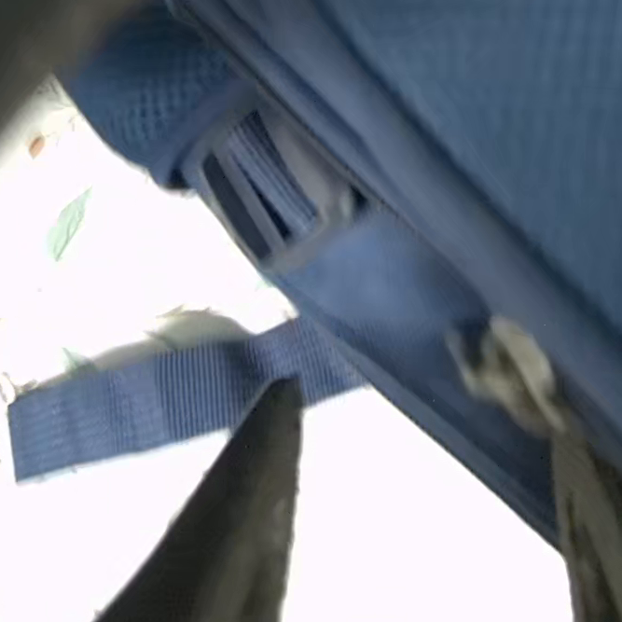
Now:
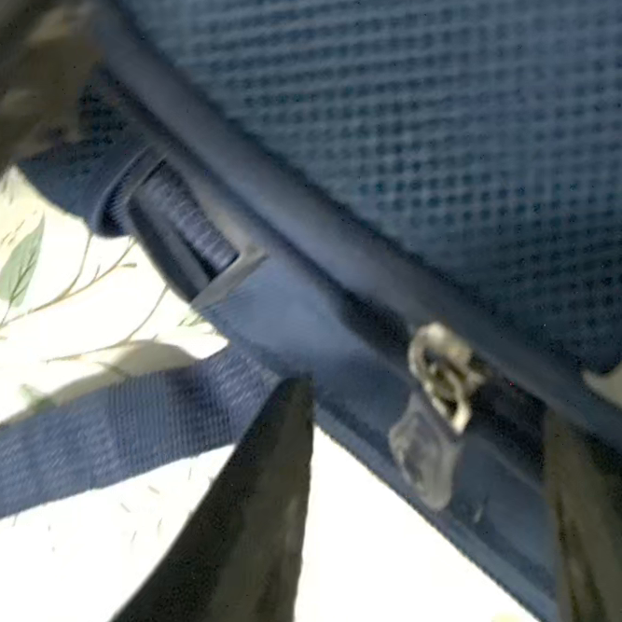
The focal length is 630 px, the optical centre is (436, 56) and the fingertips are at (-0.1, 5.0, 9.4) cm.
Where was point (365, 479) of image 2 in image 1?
[449, 463]
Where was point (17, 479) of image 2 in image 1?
[53, 445]
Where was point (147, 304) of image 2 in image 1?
[203, 273]
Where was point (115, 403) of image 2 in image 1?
[164, 373]
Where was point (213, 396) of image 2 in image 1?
[268, 373]
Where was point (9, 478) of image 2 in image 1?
[45, 443]
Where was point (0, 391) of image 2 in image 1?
[42, 351]
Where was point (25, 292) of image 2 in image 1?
[74, 252]
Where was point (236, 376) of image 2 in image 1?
[294, 354]
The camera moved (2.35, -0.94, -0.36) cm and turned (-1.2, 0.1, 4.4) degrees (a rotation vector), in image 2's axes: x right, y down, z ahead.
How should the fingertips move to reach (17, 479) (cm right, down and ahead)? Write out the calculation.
In image 1: (53, 445)
Lens distortion: small
Corrected for the turn = (53, 445) rotated by (1.2, -0.1, -4.4) degrees = (87, 455)
Parallax in x = 87 - 17 = 70 px
Pixels from centre = 87 - 436 = -349 px
Depth = (focal length * move right - pixels from centre * move ahead) / parallax = (630 * 2.35 - (-349) * (-0.36)) / 70 = (1480.5 - 125.64) / 70 = 1354.86 / 70 = 19.4 cm
Right of the camera ~ -13.0 cm
Down from the camera ~ 12.3 cm
From the fingertips = (right, down, depth) - fingertips = (-13.0, 12.3, 19.4) - (-0.1, 5.0, 9.4) = (-12.9, 7.3, 10.0) cm
Between the fingers? no
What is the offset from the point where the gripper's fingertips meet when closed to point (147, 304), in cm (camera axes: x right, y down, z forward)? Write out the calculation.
In image 1: (203, 273)
Lens distortion: small
Corrected for the turn = (203, 273) rotated by (1.2, -0.1, -4.4) degrees = (220, 276)
Parallax in x = 220 - 147 = 73 px
Pixels from centre = 220 - 436 = -216 px
Depth = (focal length * move right - pixels from centre * move ahead) / parallax = (630 * 2.35 - (-216) * (-0.36)) / 73 = (1480.5 - 77.76) / 73 = 1402.74 / 73 = 19.2 cm
Right of the camera ~ -8.8 cm
Down from the camera ~ 7.1 cm
From the fingertips = (right, down, depth) - fingertips = (-8.8, 7.1, 19.2) - (-0.1, 5.0, 9.4) = (-8.7, 2.1, 9.8) cm
Between the fingers? no
